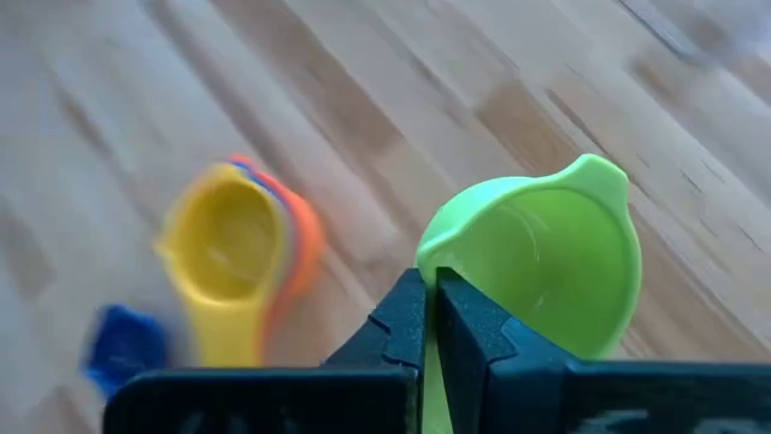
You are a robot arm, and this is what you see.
**Question:** Next: overall length of the smooth yellow plastic cup near <221, 242>.
a. 3.5 cm b. 16.6 cm c. 9.9 cm d. 5.9 cm
**Answer:** c.

**Question:** I want to know how far the smooth yellow plastic cup near <221, 242> is from the green cup near <534, 235>.
a. 36.7 cm b. 18.7 cm c. 72.1 cm
**Answer:** b.

**Question:** Which is the far one, the green cup near <534, 235> or the smooth yellow plastic cup near <221, 242>?
a. the green cup b. the smooth yellow plastic cup
**Answer:** b.

